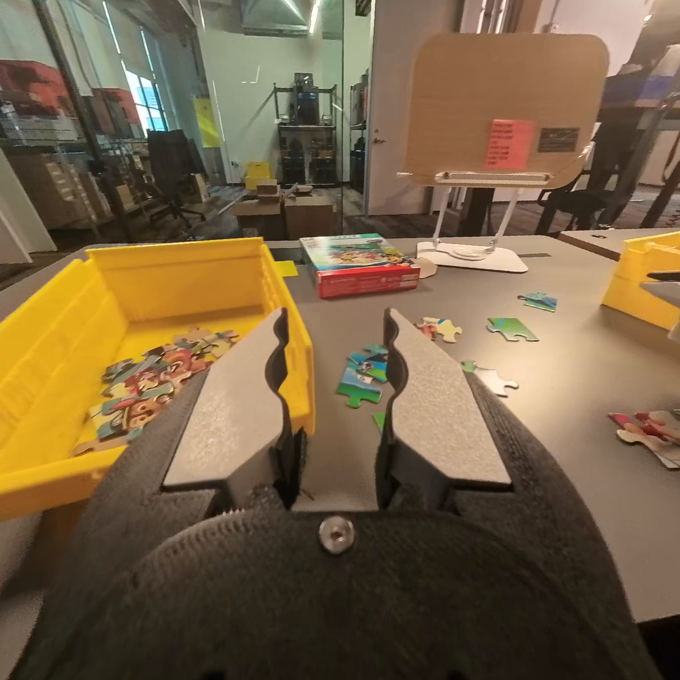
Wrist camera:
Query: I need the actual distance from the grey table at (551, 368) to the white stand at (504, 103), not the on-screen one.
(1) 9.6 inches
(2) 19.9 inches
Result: 2
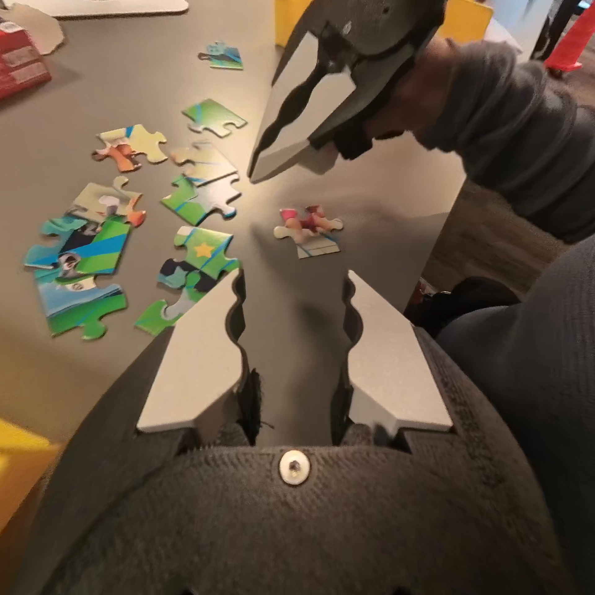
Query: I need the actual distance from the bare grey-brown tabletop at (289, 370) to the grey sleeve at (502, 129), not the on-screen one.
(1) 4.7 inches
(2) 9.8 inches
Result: 2
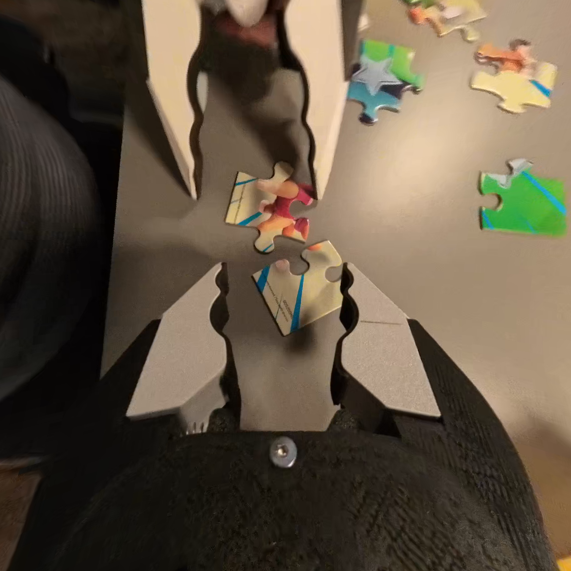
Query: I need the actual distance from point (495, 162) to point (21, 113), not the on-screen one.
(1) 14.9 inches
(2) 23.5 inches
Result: 1
